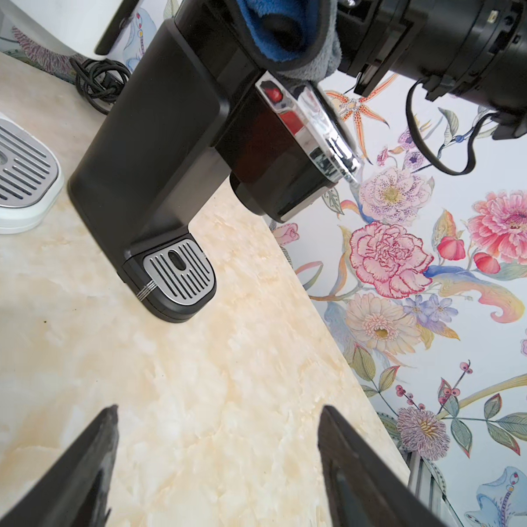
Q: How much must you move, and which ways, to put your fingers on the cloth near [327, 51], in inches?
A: 2.9 inches to the right, 4.5 inches up and 6.9 inches forward.
